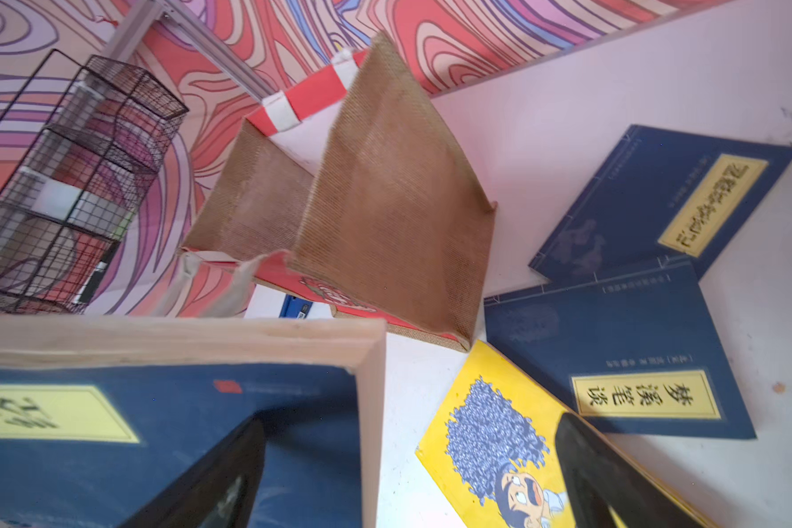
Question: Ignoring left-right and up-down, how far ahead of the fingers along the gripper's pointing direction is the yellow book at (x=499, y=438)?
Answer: 12.4 cm

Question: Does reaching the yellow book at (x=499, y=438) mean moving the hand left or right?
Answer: right

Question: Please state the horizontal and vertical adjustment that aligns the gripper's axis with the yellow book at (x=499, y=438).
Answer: 8.3 cm to the right, 18.3 cm down

